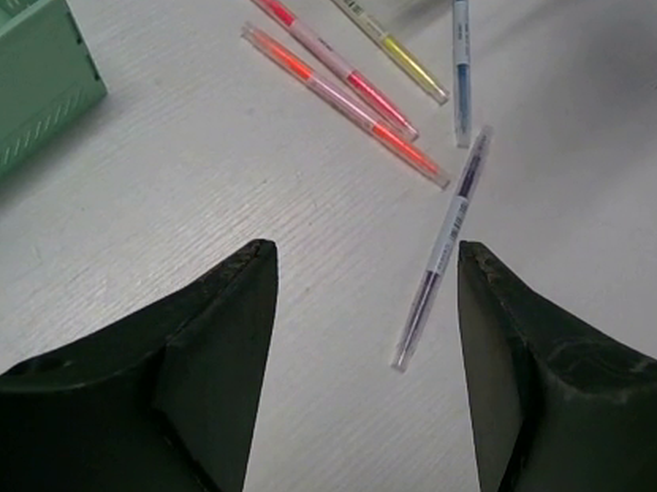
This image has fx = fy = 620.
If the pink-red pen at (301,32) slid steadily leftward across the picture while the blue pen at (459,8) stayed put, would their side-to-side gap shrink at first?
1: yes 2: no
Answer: 2
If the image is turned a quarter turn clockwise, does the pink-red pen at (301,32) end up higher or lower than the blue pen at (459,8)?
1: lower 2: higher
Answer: 2
